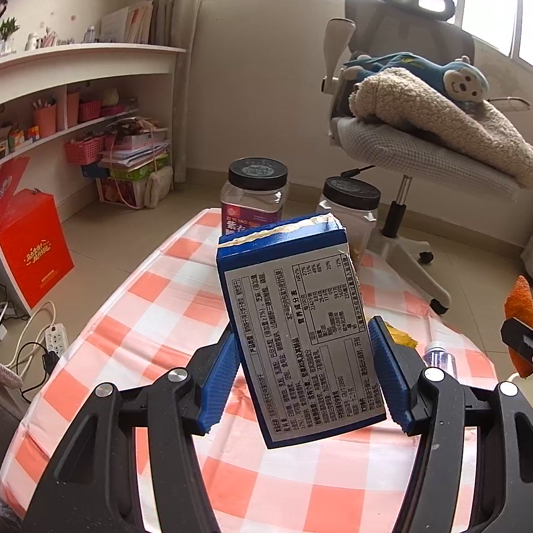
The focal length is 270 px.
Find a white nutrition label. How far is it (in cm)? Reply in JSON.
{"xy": [303, 335], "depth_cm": 10.1}
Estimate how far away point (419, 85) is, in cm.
41.4
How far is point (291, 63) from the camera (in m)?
0.948
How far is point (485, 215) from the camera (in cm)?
120.4
